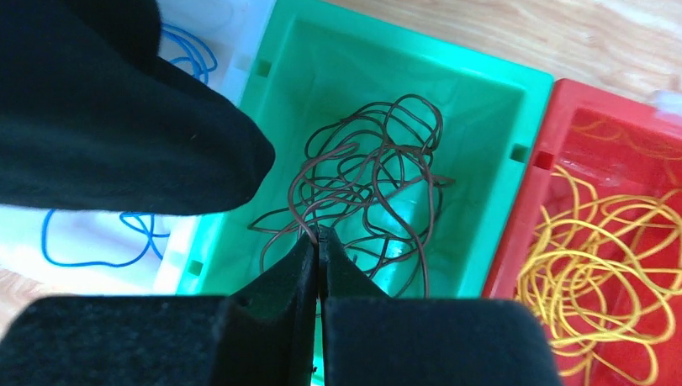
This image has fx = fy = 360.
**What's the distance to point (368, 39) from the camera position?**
0.150m

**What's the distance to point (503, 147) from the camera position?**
0.150m

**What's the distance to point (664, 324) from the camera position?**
0.181m

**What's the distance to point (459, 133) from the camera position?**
0.203m

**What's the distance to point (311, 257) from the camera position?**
0.107m

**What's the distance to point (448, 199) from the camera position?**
0.199m

